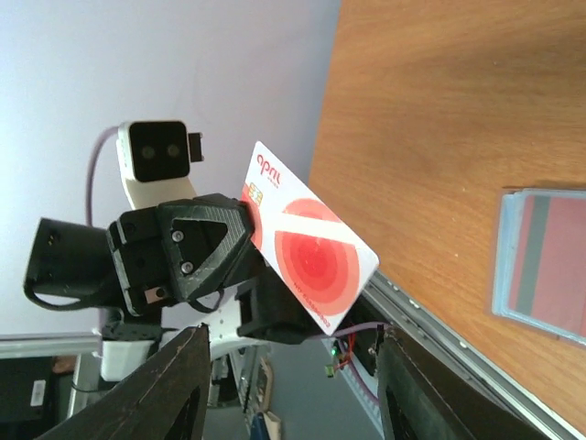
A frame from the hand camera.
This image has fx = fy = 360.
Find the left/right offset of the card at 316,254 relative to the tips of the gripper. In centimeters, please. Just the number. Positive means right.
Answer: 1
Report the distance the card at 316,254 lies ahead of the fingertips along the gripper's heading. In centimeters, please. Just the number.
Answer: 6
